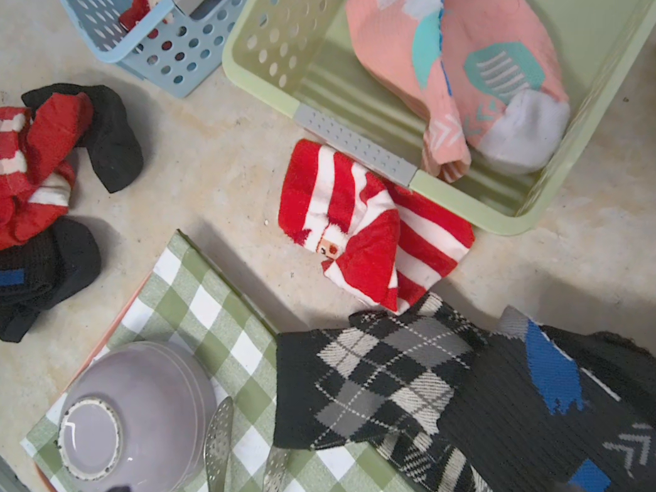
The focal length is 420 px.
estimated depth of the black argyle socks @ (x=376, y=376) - 0.258 m
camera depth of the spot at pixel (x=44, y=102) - 0.357 m
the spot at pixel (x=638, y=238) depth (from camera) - 0.259 m
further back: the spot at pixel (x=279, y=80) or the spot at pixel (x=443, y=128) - the spot at pixel (x=279, y=80)
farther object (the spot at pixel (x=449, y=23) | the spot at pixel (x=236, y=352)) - the spot at pixel (x=236, y=352)
